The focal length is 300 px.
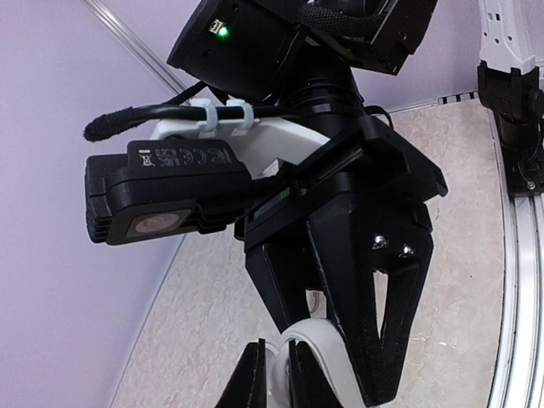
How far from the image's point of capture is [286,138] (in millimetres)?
116

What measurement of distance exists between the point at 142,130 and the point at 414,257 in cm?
77.2

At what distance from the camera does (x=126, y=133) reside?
0.697 m

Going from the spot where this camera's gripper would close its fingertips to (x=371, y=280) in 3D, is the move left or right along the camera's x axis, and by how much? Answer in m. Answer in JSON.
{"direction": "right", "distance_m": 0.033}

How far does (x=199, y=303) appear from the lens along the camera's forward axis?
581 mm

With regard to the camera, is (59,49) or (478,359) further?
(59,49)

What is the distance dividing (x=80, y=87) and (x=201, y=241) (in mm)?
496

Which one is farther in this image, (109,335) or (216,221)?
(109,335)

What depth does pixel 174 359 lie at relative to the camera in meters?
0.524

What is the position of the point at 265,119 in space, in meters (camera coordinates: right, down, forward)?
(-0.003, -0.032, 0.109)

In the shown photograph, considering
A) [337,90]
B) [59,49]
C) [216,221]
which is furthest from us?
[59,49]

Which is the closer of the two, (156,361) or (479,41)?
(479,41)

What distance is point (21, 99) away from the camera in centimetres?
48.5

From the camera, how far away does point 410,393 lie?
0.888 feet

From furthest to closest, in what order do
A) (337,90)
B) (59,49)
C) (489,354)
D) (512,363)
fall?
1. (59,49)
2. (489,354)
3. (512,363)
4. (337,90)

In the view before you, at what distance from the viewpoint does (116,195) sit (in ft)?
0.242

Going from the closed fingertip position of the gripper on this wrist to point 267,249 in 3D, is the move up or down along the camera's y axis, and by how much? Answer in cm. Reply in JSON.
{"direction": "up", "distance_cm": 3.1}

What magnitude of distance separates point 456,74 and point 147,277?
34.11 inches

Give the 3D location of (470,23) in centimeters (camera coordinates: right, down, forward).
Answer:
(36.3, -33.4, 39.8)

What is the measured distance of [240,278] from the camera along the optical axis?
554 millimetres

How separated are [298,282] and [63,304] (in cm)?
66.9

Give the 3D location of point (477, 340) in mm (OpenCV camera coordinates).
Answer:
(229, 152, 259)

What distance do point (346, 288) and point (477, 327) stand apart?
291mm

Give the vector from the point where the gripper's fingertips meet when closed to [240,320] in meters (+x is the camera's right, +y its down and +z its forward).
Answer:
(-0.058, 0.149, 0.399)

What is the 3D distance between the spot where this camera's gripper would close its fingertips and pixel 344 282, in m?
0.034

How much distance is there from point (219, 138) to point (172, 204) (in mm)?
34

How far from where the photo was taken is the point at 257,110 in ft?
0.345
